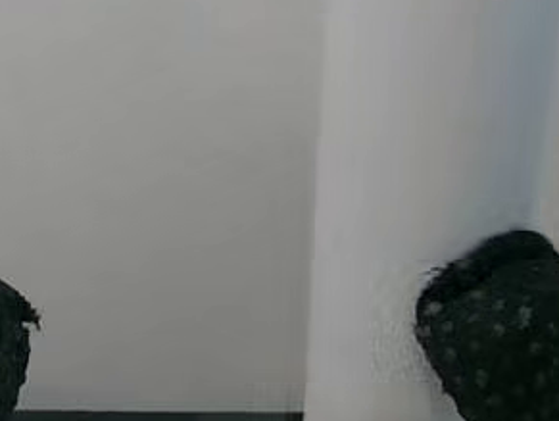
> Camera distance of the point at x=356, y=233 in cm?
roughly 9.9 cm
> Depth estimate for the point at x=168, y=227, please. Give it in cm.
roughly 43.8 cm
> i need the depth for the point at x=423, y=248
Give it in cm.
roughly 9.5 cm
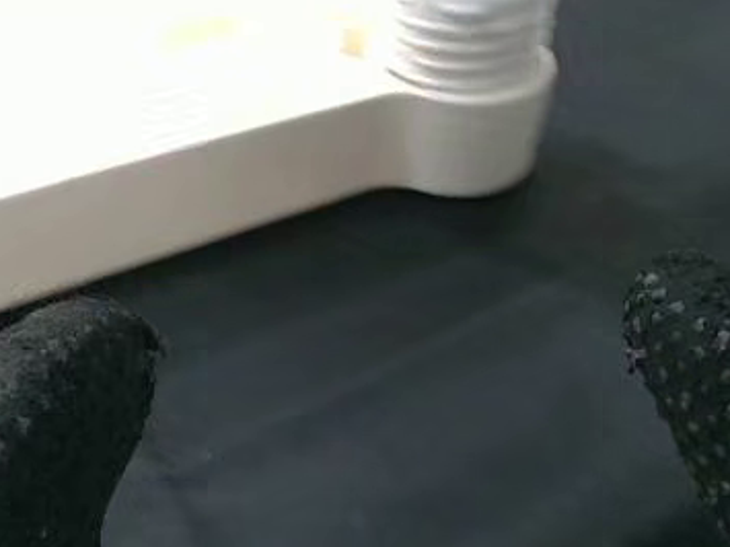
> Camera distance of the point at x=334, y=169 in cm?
roughly 25.9 cm
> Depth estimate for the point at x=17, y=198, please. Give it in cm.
roughly 21.2 cm
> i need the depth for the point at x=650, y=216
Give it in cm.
roughly 27.1 cm
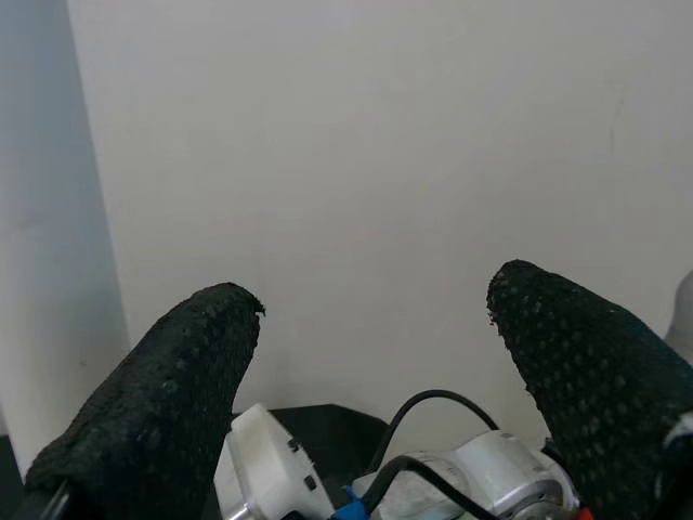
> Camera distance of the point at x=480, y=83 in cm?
roughly 37.2 cm
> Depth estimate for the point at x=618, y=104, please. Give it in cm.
roughly 39.8 cm
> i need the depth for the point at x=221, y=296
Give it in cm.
roughly 8.9 cm
